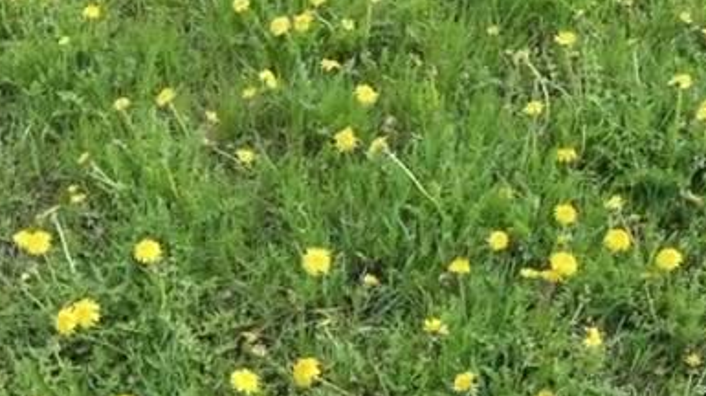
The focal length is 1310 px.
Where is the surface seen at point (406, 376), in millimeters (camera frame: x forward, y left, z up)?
(2988, -122, -410)

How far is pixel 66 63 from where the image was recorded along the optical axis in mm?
3747

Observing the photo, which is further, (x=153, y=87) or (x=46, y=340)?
(x=153, y=87)

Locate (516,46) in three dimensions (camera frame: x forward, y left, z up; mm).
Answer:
(3851, -482, 447)

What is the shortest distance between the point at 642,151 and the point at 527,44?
57cm

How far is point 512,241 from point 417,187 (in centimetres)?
28

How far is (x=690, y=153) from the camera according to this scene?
346cm

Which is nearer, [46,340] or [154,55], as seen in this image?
[46,340]

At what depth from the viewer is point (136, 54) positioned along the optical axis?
12.5 ft

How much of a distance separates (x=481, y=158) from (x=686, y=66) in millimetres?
746

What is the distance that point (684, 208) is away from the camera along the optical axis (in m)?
3.39

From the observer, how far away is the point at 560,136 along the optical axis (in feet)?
11.5

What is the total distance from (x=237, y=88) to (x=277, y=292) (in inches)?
28.5

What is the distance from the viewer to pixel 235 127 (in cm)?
362

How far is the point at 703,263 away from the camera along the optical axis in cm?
325

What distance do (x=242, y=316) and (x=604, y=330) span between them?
87 cm

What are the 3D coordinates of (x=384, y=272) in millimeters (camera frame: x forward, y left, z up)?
(3263, -78, -186)

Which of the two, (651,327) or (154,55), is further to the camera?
(154,55)

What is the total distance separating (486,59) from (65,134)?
1.21m

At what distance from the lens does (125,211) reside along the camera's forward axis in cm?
335

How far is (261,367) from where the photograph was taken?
3063mm
